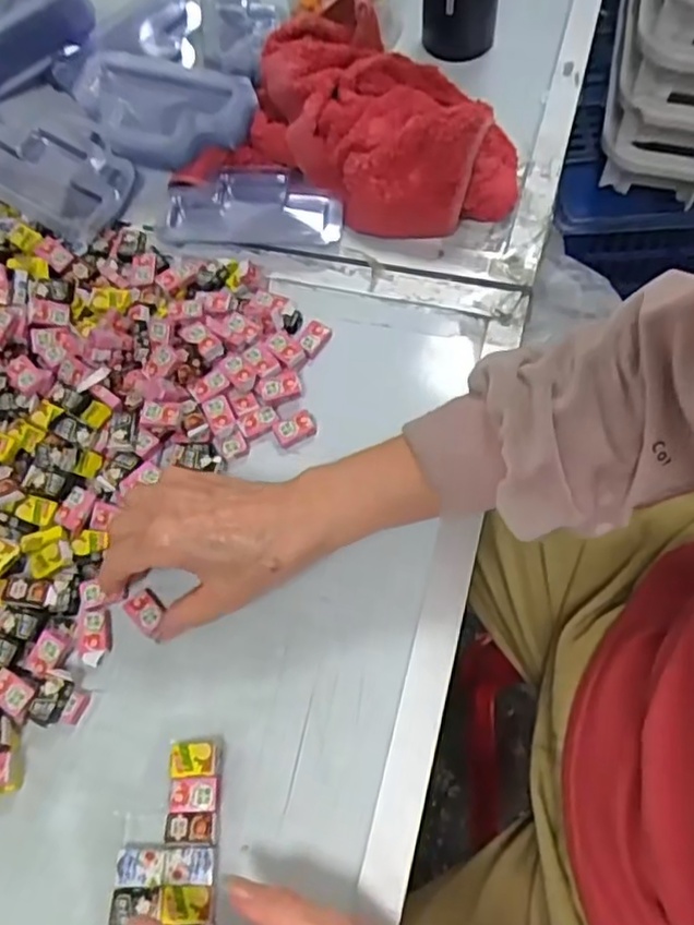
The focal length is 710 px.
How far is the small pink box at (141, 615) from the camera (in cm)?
42.2
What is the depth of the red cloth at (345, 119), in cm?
53.7
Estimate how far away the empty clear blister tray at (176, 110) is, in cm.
55.8
